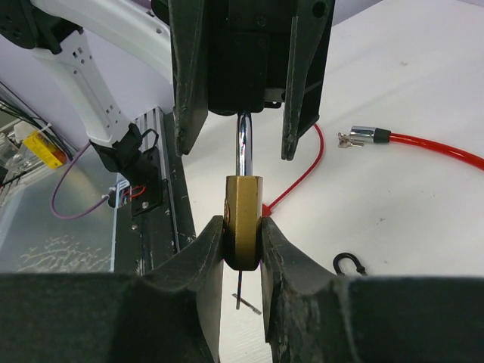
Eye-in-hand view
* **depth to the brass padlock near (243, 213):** 12.1 centimetres
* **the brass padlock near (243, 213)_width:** 1.5 centimetres
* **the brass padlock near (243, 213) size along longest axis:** 3.8 centimetres
